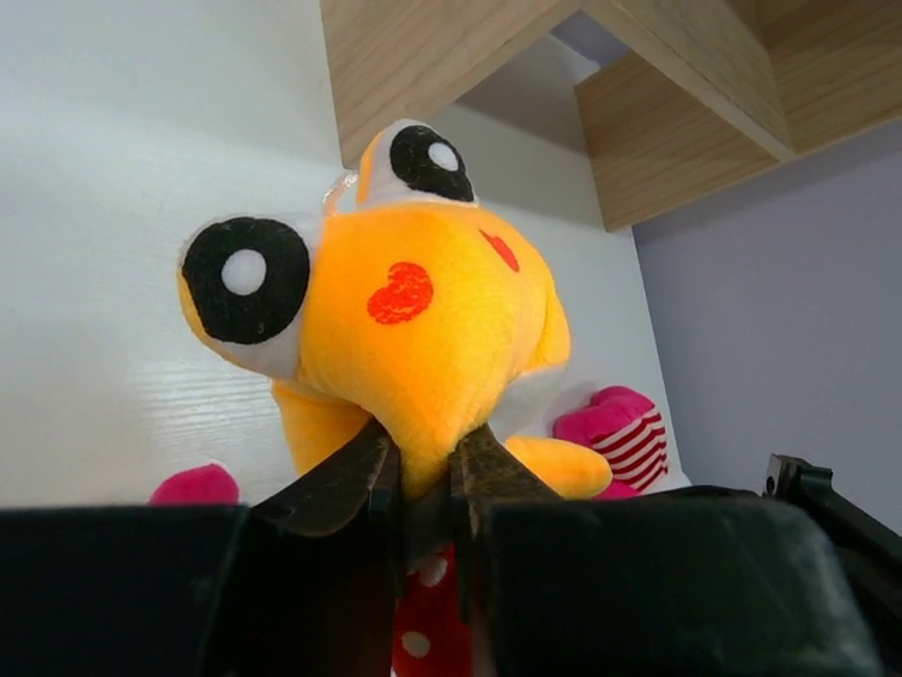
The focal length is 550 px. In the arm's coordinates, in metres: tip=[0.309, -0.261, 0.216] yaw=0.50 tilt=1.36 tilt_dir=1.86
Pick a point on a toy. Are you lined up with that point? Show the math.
Toy: pixel (405, 310)
Where the gripper would land if it went straight down: (433, 406)
Error right in the image ≈ -0.032 m
Error up in the image ≈ 0.008 m
Image right, in the arm's axes = (cos(yaw), sin(yaw)) = (cos(0.50), sin(0.50)) = (0.878, 0.479)
Image up, in the arm's axes = (-sin(yaw), cos(yaw)) = (-0.479, 0.878)
Move = error right · image right + error up · image up = -0.032 · (0.878, 0.479) + 0.008 · (-0.479, 0.878) = (-0.032, -0.008) m
New position = tip + move = (0.309, -0.261) + (-0.032, -0.008) = (0.277, -0.269) m
Length of the move = √((-0.032)² + (-0.008)²) = 0.033 m
Lined up (within 0.02 m)? 0.033 ≥ 0.02, so no
